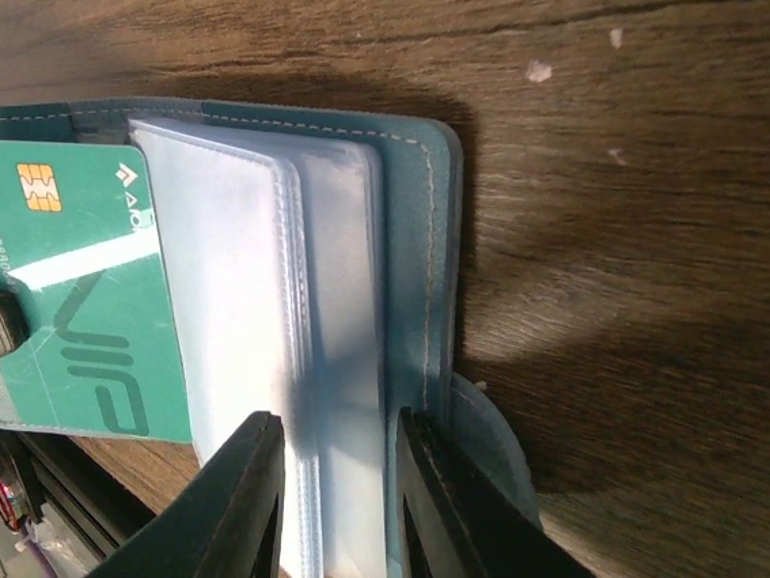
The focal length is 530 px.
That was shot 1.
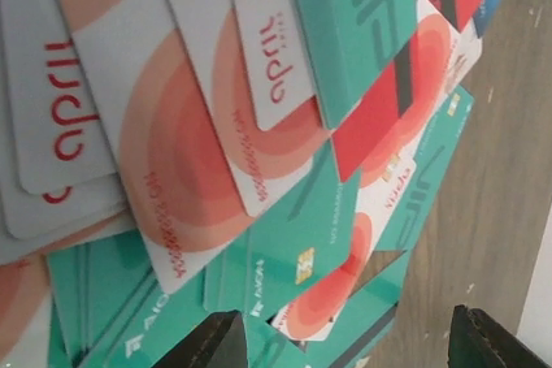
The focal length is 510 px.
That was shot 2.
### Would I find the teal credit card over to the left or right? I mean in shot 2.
right

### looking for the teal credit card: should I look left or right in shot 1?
left

